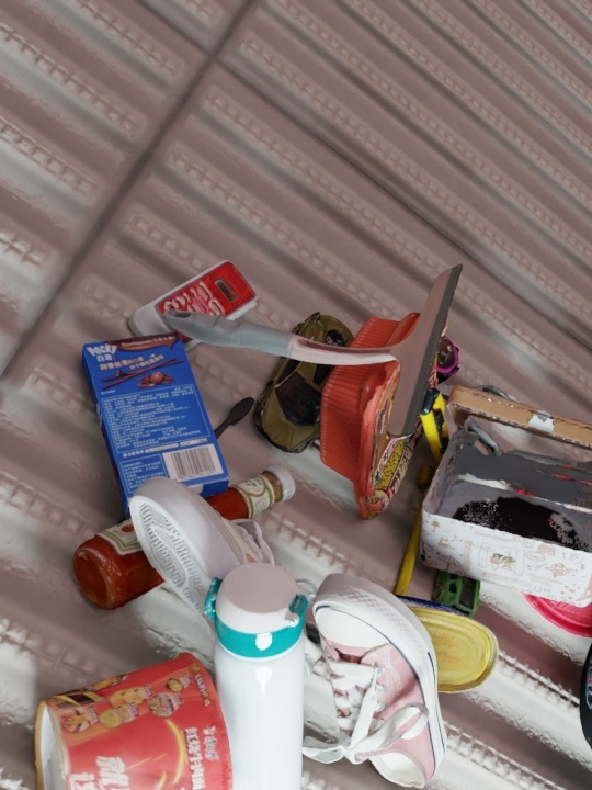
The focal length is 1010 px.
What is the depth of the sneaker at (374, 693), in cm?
81.3
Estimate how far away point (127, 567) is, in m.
0.81
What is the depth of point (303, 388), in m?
0.96
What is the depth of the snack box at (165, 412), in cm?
84.2
